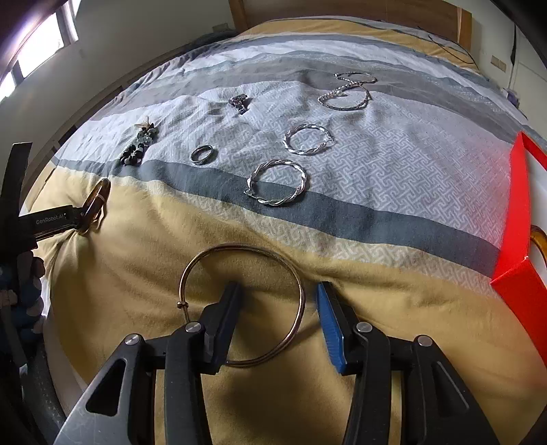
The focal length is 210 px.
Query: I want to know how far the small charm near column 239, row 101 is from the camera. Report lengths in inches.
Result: 8.6 in
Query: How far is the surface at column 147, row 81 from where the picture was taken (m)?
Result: 0.575 m
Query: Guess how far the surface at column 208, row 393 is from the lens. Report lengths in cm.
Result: 7.3 cm
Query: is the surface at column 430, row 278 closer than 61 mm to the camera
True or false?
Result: false
